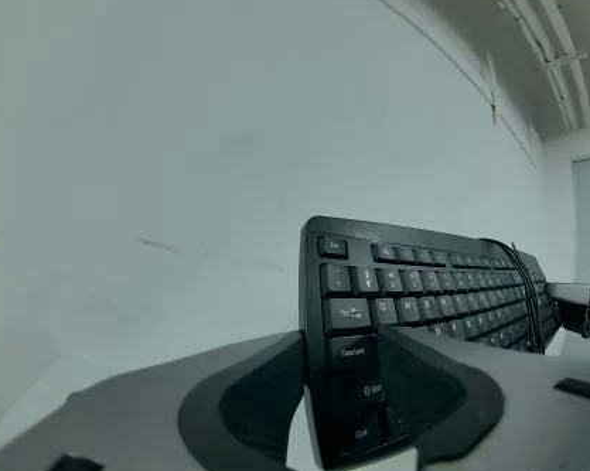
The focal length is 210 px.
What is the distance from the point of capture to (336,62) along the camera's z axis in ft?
1.737

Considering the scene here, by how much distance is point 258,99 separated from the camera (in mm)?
475

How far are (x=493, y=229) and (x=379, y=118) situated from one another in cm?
83.6

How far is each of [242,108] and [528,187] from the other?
6.410 ft

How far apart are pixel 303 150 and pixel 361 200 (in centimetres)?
20.5

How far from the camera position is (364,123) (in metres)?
0.559

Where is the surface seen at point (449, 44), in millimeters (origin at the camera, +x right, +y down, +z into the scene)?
(804, -1083, 717)

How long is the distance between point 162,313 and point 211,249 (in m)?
0.173

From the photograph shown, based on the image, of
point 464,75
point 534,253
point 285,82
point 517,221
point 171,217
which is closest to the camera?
point 171,217

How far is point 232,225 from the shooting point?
46.8 centimetres

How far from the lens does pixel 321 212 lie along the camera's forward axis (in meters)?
0.523

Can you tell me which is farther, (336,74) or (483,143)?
(483,143)

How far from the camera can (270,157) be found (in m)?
0.489

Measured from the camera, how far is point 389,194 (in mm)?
584

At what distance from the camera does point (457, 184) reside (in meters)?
0.688

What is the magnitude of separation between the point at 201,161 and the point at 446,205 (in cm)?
80.2

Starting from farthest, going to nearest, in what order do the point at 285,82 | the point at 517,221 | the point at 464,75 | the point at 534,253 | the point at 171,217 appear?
the point at 534,253, the point at 517,221, the point at 464,75, the point at 285,82, the point at 171,217

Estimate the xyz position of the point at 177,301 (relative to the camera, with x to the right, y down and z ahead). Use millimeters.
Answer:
(-249, 139, 435)

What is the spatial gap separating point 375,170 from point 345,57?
1.294 feet

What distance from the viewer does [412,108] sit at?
2.026ft

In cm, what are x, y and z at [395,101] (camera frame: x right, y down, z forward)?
(32.8, -46.7, 59.4)

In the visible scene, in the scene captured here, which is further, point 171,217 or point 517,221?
point 517,221

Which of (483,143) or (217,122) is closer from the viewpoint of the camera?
(217,122)
